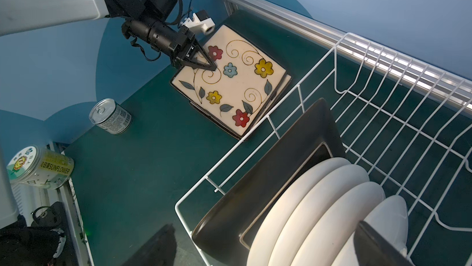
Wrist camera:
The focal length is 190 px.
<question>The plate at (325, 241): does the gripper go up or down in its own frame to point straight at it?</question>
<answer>Down</answer>
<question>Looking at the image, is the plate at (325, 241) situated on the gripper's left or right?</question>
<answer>right</answer>
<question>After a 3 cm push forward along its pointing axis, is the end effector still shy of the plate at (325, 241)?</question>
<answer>Yes</answer>
